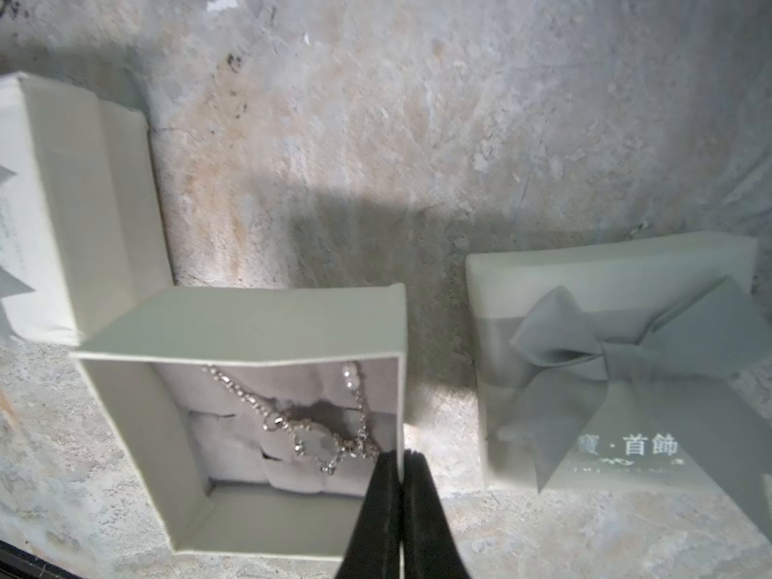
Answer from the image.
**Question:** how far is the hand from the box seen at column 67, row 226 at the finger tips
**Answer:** Approximately 122 mm.

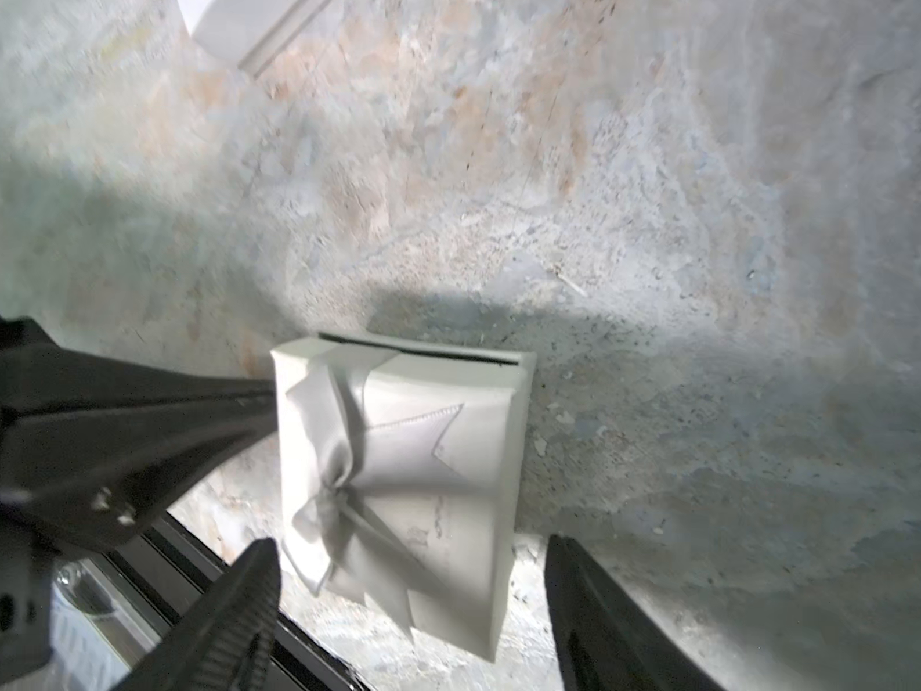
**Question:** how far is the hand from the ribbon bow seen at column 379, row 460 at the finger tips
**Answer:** Approximately 25 mm.

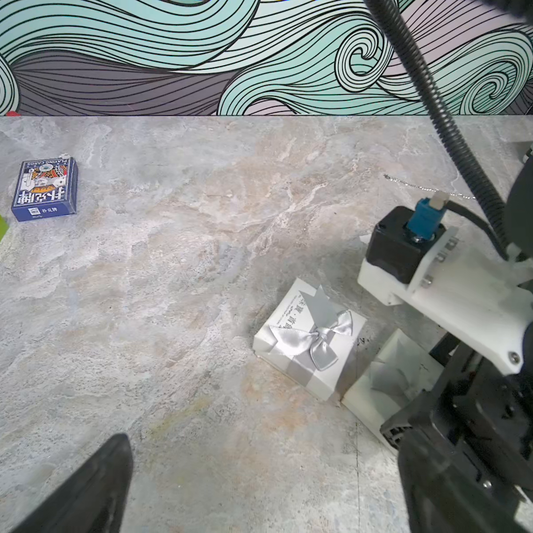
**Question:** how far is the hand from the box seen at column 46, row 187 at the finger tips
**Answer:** Approximately 393 mm.

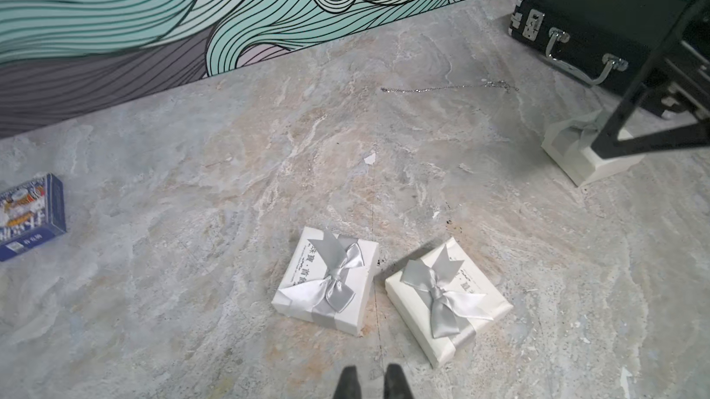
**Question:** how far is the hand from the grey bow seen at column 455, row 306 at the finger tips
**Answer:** Approximately 149 mm.

